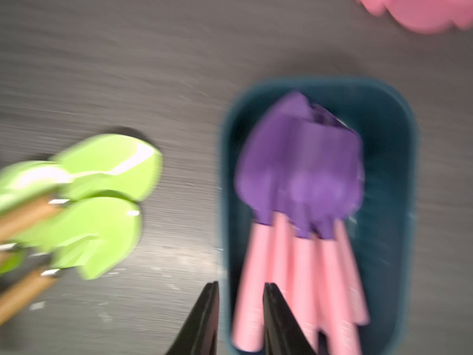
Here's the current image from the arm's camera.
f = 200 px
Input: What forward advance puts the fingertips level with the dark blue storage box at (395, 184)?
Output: About 98 mm
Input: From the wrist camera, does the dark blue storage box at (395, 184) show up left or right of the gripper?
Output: Right
